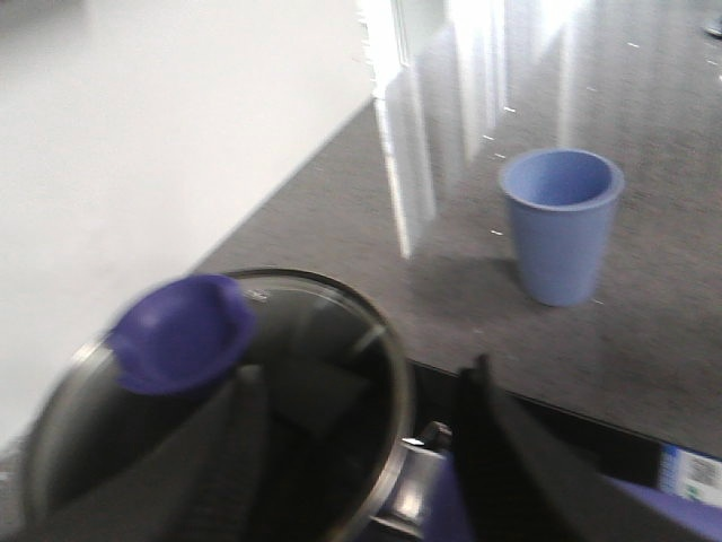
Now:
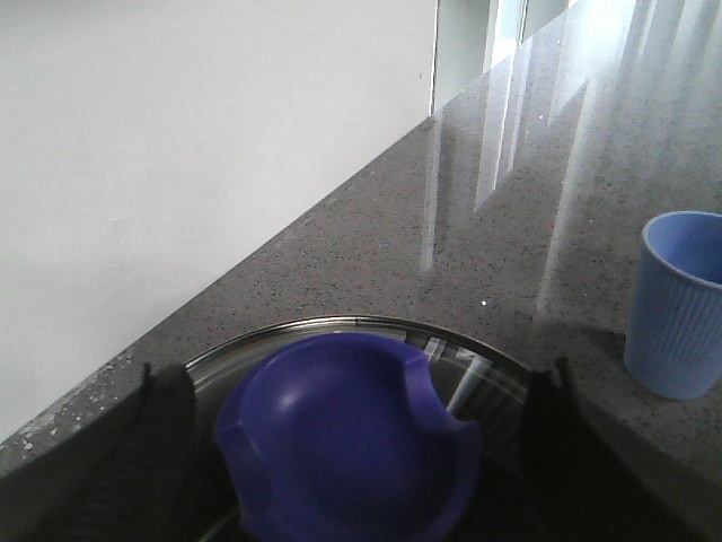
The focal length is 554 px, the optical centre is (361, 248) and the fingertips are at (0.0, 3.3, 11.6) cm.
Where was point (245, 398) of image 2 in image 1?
[128, 317]
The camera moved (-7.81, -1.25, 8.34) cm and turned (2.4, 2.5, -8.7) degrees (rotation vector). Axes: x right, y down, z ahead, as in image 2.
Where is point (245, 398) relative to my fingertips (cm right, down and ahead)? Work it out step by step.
Match in image 1: (128, 317)
Lens distortion: small
Corrected for the turn = (128, 317) rotated by (-2.4, -2.5, 8.7) degrees = (88, 303)
Parallax in x = 88 - 245 = -157 px
Pixels from centre = 88 - 361 = -273 px
Depth = (focal length × move right - pixels from centre × move ahead) / parallax = (554 × (-7.81) - (-273) × 8.34) / (-157) = (-4326.74 - (-2276.82)) / (-157) = -2049.92 / (-157) = 13.1 cm
Right of the camera = (x - centre x) × depth / focal length = (245 - 361) × 13.1 / 554 = -2.7 cm
Down from the camera = (y - centre y) × depth / focal length = (398 - 248) × 13.1 / 554 = 3.5 cm
Offset = (right, down, depth) - fingertips = (-2.7, 3.5, 13.1) - (0.0, 3.3, 11.6) = (-2.7, 0.2, 1.5) cm
Between the fingers? maybe
